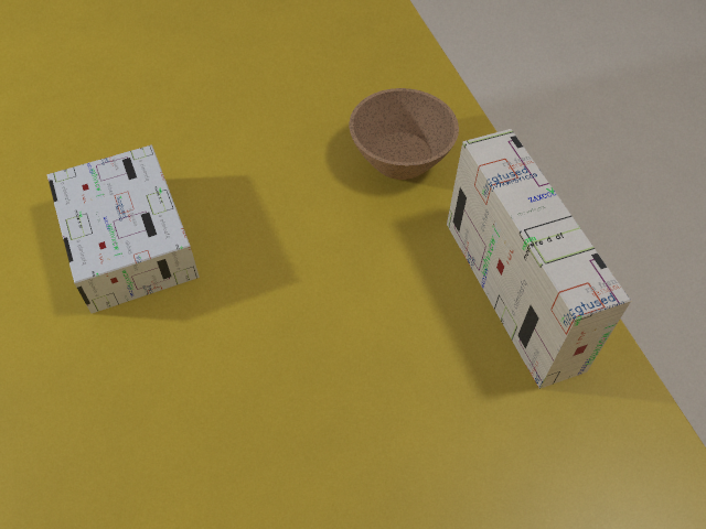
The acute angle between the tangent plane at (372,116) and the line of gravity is 27 deg.
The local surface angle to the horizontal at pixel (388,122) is 59 deg.
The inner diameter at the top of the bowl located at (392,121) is 0.08 m.
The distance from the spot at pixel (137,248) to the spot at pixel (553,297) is 0.28 m.
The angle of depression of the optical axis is 55 deg.
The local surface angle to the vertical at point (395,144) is 90 deg.
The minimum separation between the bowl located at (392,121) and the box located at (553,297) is 0.03 m.
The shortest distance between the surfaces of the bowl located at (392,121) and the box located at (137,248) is 0.15 m.
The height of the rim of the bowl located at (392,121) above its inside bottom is 0.03 m.
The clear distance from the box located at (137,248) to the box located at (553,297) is 0.19 m.
